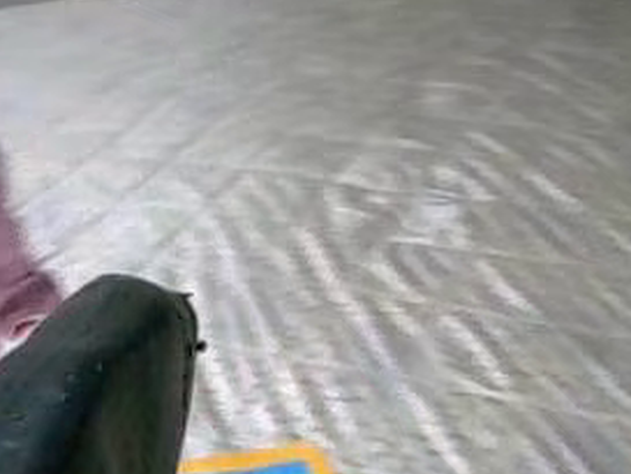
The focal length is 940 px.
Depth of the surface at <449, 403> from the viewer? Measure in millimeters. Roughly 677 millimeters from the viewpoint.
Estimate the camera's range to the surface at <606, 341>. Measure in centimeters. Roughly 72.4 centimeters.
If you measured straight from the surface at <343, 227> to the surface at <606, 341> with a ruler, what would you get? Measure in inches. It comes to 11.1 inches.
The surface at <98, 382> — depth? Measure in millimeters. Approximately 76 millimeters.
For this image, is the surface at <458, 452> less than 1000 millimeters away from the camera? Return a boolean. True
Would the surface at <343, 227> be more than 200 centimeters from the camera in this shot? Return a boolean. False
